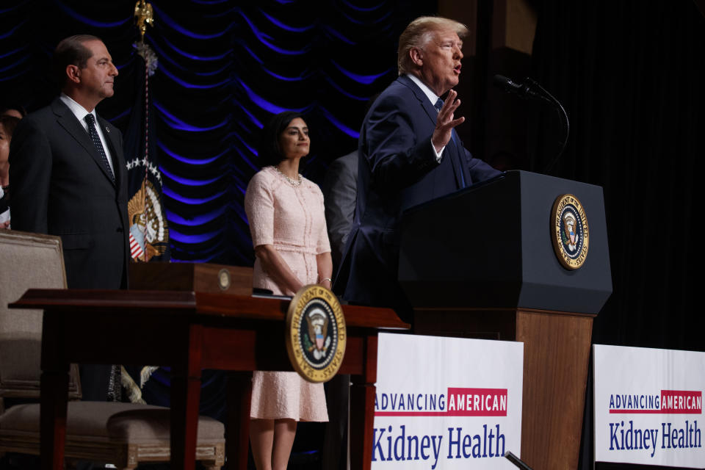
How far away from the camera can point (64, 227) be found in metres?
5.47

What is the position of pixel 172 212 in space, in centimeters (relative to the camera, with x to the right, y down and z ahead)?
(-105, -13, 1009)

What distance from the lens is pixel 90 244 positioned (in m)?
5.48

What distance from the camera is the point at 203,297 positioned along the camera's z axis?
2.68 m

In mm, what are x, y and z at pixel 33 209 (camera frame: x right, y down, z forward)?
(-971, -77, 5262)

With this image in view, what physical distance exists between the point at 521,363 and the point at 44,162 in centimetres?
187

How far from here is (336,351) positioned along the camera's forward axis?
3.16 meters

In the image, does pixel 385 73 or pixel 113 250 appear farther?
pixel 385 73

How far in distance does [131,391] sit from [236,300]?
6460 millimetres

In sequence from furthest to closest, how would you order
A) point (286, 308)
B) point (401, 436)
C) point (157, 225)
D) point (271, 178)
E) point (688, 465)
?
point (157, 225)
point (271, 178)
point (688, 465)
point (401, 436)
point (286, 308)

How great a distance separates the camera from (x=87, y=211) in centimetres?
551

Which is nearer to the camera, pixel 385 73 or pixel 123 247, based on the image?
pixel 123 247

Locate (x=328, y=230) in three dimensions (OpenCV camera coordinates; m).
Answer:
(-0.11, -0.02, 8.17)

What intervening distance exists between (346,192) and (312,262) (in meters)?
1.17

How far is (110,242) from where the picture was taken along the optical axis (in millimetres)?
5574

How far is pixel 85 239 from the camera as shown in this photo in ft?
18.0

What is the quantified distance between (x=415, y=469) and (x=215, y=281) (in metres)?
1.17

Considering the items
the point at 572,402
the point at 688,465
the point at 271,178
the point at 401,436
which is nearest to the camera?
the point at 401,436

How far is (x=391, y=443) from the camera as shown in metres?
3.75

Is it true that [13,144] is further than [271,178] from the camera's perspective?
No

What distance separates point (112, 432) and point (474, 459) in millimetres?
1063

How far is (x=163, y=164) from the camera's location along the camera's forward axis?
10062 mm

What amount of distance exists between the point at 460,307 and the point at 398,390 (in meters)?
0.64
